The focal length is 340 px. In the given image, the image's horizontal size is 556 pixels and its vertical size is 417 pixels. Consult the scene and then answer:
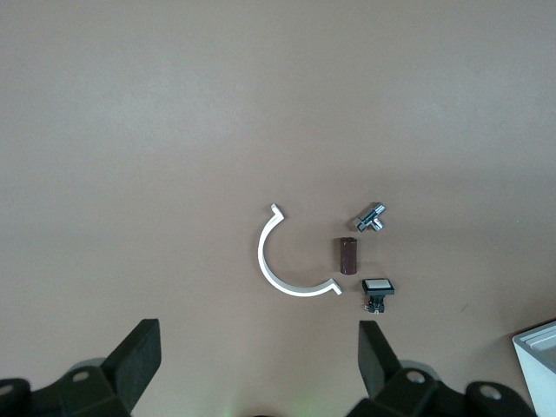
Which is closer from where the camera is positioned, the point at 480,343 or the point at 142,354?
the point at 142,354

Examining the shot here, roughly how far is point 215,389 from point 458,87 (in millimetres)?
711

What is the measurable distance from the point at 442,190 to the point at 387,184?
98 mm

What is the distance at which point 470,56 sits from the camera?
53.9cm

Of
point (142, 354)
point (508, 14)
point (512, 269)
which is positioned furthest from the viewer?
point (512, 269)

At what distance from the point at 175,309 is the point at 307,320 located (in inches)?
9.88

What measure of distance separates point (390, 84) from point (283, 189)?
9.69 inches

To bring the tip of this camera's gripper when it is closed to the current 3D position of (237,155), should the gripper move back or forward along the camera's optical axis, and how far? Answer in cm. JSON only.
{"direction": "forward", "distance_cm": 40.7}

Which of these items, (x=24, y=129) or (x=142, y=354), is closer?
(x=142, y=354)

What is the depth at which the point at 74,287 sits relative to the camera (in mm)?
620

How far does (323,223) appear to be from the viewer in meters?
0.597

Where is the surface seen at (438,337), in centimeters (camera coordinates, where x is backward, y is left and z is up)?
(-64.7, -30.5, -24.3)

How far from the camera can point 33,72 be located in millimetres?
541

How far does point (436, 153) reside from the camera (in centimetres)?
57.2

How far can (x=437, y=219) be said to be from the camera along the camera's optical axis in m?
0.597

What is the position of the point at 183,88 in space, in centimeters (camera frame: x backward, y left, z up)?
(-54.7, 15.8, 20.2)

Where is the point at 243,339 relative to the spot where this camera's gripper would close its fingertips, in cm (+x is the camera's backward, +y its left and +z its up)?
(-48.0, 6.1, -18.2)

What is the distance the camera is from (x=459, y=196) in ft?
1.930

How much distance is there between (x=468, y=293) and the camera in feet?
2.059

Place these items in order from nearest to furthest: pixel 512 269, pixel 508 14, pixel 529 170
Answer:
pixel 508 14 → pixel 529 170 → pixel 512 269

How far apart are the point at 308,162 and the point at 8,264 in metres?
0.576

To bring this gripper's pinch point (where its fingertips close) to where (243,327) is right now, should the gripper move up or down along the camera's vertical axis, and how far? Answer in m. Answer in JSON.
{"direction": "down", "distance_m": 0.158}

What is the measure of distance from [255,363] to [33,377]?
44.0 cm

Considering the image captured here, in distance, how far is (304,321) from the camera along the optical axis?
2.091 ft

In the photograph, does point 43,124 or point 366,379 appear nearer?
point 366,379

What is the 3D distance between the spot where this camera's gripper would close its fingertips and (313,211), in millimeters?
438

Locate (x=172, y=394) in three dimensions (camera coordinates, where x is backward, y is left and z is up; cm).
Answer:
(-67.0, 21.7, -36.6)
